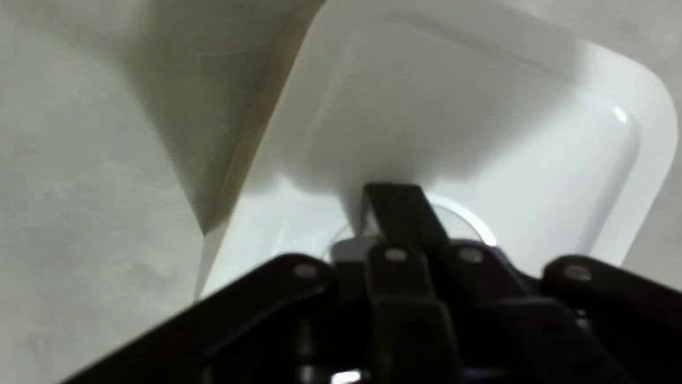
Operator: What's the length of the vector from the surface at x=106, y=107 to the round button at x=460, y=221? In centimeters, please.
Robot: roughly 21.2 centimeters
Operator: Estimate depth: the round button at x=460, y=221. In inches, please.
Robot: Roughly 7.1 inches from the viewpoint.
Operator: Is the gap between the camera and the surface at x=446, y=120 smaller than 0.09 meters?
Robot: no
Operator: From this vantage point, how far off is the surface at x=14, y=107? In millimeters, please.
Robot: 312 millimeters from the camera.
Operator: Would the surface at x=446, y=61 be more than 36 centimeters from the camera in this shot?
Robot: no
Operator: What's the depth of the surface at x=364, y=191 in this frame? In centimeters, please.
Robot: Approximately 16.8 centimeters.
